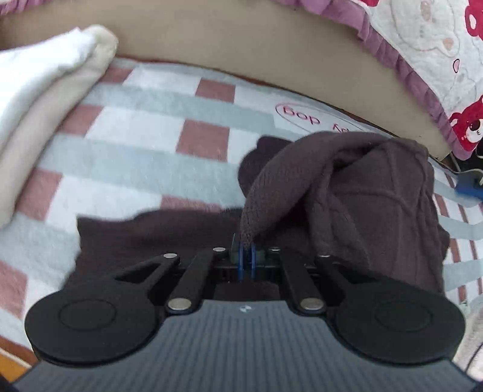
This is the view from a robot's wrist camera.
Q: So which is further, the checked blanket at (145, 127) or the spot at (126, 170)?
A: the checked blanket at (145, 127)
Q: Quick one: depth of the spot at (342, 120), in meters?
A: ~0.504 m
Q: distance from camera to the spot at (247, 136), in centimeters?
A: ~36.8 cm
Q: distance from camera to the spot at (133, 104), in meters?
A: ~0.341 m
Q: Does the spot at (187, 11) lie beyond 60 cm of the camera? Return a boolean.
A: false
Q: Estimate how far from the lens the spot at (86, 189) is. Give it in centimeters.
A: ~23.2 cm
